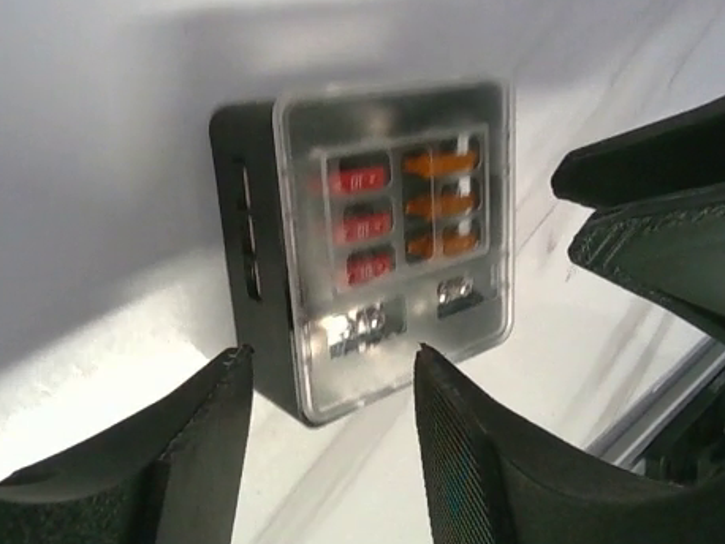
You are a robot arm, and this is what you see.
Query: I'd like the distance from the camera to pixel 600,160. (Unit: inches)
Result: 6.9 inches.
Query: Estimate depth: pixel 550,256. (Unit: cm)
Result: 27.9 centimeters.
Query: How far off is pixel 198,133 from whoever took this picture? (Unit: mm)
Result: 162 millimeters.
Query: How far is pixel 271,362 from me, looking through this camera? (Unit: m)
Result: 0.164 meters.
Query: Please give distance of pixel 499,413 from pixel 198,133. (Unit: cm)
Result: 10.7 centimeters.
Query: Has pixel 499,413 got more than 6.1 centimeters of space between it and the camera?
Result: Yes.
